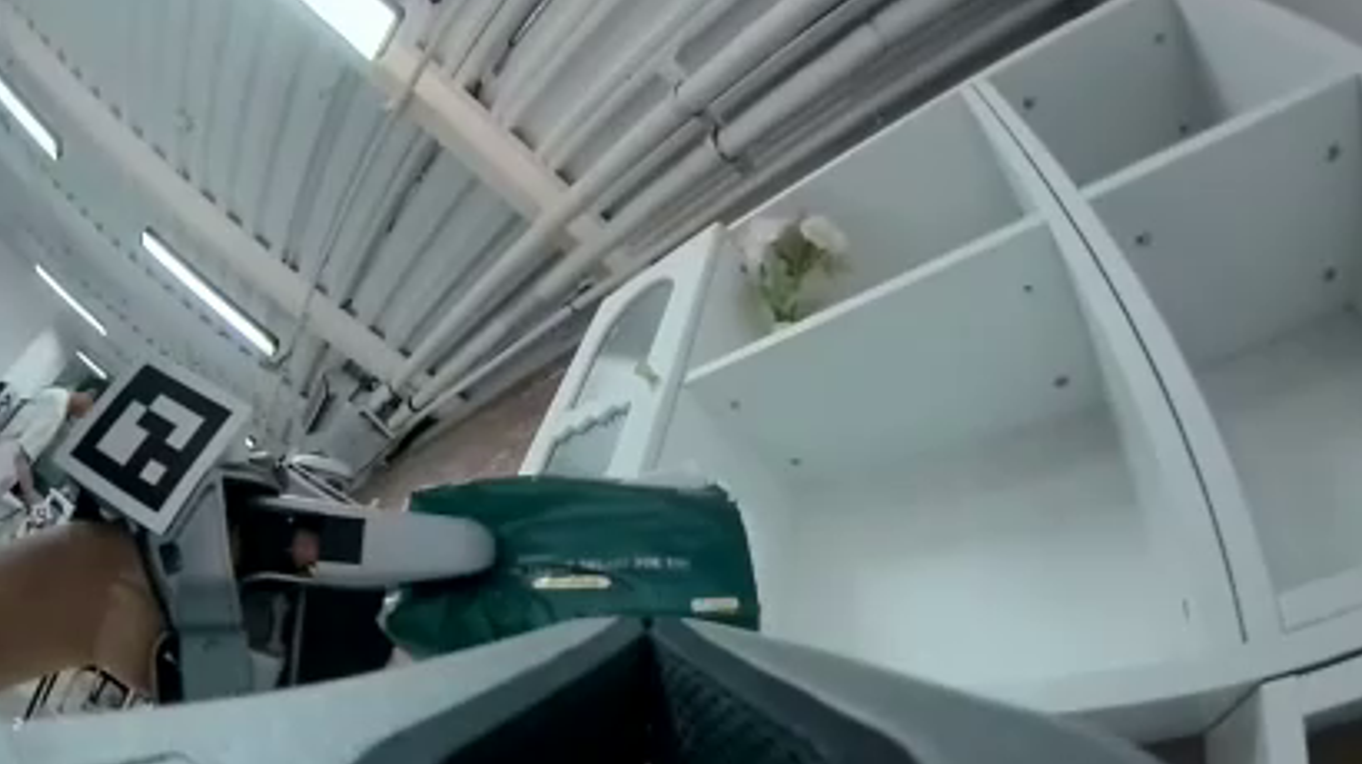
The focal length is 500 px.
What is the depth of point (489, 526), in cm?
21.8
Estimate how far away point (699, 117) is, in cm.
133.8
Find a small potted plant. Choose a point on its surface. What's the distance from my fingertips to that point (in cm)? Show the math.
Where the fingertips would meet: at (622, 596), depth ≈ 10.7 cm
Small potted plant: at (788, 257), depth ≈ 65.0 cm
Forward = object depth − fingertip depth = 65.0 − 10.7 = 54.3 cm
Right of the fingertips ≈ 18.8 cm
Down from the fingertips ≈ -19.1 cm
Distance = √(forward² + right² + down²) = √(54.3² + 18.8² + (-19.1)²) = 60.6 cm
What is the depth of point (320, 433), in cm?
404.6
